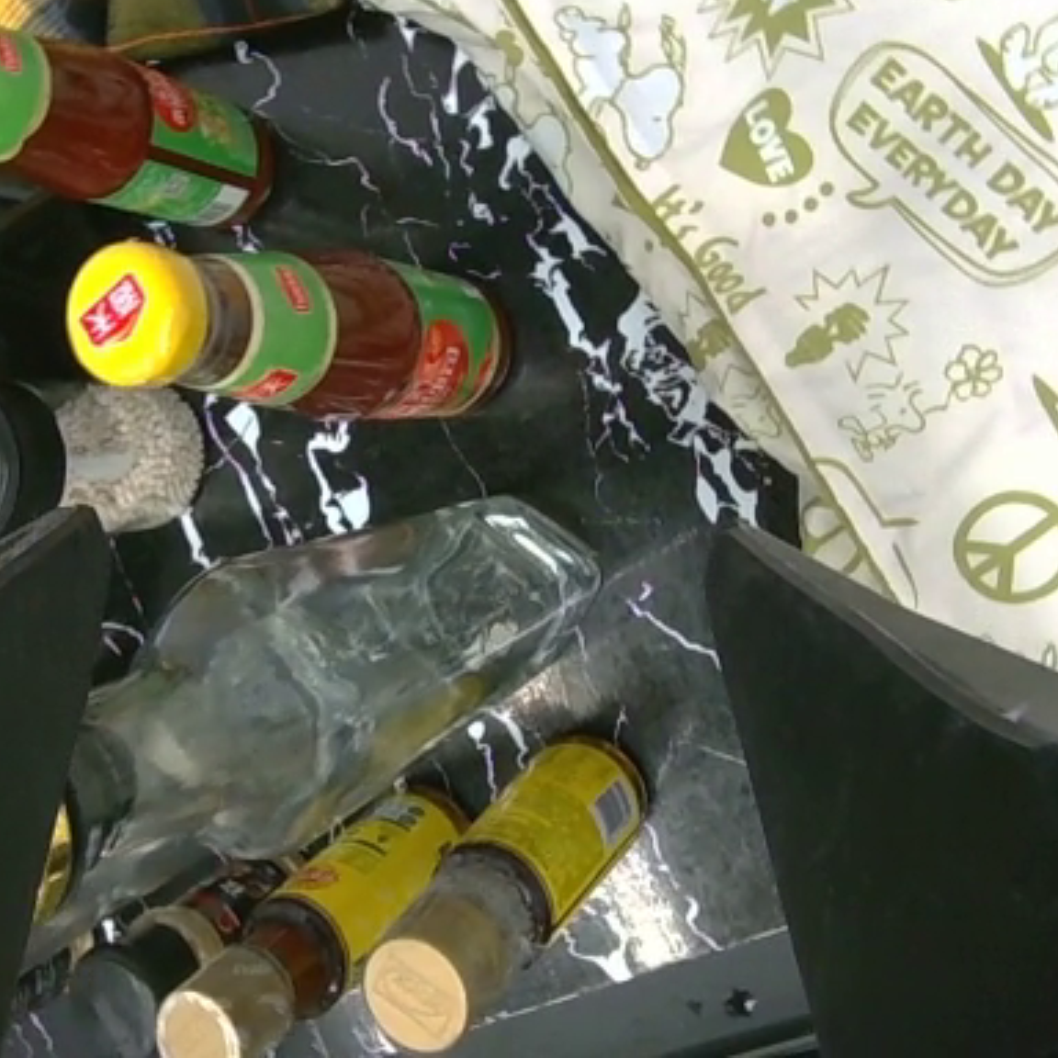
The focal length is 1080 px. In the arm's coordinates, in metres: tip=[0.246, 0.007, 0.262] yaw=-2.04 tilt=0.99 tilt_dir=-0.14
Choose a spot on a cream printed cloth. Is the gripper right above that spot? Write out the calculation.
Cream printed cloth: at (883, 31)
Where the gripper would land: (726, 489)
Error right in the picture ≈ 0.057 m
Error up in the picture ≈ 0.131 m
Picture right, in the arm's axes = (cos(yaw), sin(yaw)) = (cos(-2.04), sin(-2.04)) = (-0.452, -0.892)
Picture up, in the arm's axes = (-sin(yaw), cos(yaw)) = (0.892, -0.452)
Move = error right * picture right + error up * picture up = 0.057 * (-0.452, -0.892) + 0.131 * (0.892, -0.452) = (0.091, -0.110) m
Goal = tip + move = (0.246, 0.007) + (0.091, -0.110) = (0.337, -0.103) m
Length of the move = sqrt(0.091^2 + (-0.110)^2) = 0.143 m
Lined up (within 0.02 m)? 0.143 >= 0.02, so no
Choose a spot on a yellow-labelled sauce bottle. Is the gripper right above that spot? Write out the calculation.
Yellow-labelled sauce bottle: at (527, 863)
Where the gripper would land: (726, 489)
Error right in the picture ≈ -0.039 m
Error up in the picture ≈ -0.100 m
Picture right, in the arm's axes = (cos(yaw), sin(yaw)) = (cos(-2.04), sin(-2.04)) = (-0.452, -0.892)
Picture up, in the arm's axes = (-sin(yaw), cos(yaw)) = (0.892, -0.452)
Move = error right * picture right + error up * picture up = -0.039 * (-0.452, -0.892) + (-0.100) * (0.892, -0.452) = (-0.072, 0.080) m
Goal = tip + move = (0.246, 0.007) + (-0.072, 0.080) = (0.174, 0.087) m
Length of the move = sqrt((-0.072)^2 + 0.080^2) = 0.108 m
Lined up (within 0.02 m)? 0.108 >= 0.02, so no
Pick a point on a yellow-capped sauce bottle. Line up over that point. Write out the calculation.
Yellow-capped sauce bottle: at (86, 122)
Where the gripper would land: (726, 489)
Error right in the picture ≈ -0.179 m
Error up in the picture ≈ 0.122 m
Picture right, in the arm's axes = (cos(yaw), sin(yaw)) = (cos(-2.04), sin(-2.04)) = (-0.452, -0.892)
Picture up, in the arm's axes = (-sin(yaw), cos(yaw)) = (0.892, -0.452)
Move = error right * picture right + error up * picture up = -0.179 * (-0.452, -0.892) + 0.122 * (0.892, -0.452) = (0.190, 0.105) m
Goal = tip + move = (0.246, 0.007) + (0.190, 0.105) = (0.436, 0.112) m
Length of the move = sqrt(0.190^2 + 0.105^2) = 0.217 m
Lined up to begin with (within 0.02 m)? 0.217 >= 0.02, so no
